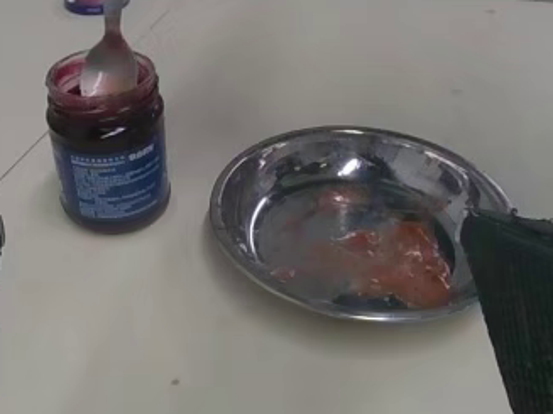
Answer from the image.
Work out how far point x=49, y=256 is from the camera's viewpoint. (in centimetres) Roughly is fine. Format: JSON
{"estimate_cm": 32}

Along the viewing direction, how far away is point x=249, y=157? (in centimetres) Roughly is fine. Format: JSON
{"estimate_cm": 35}

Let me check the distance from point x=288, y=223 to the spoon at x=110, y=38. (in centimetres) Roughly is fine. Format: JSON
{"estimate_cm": 13}

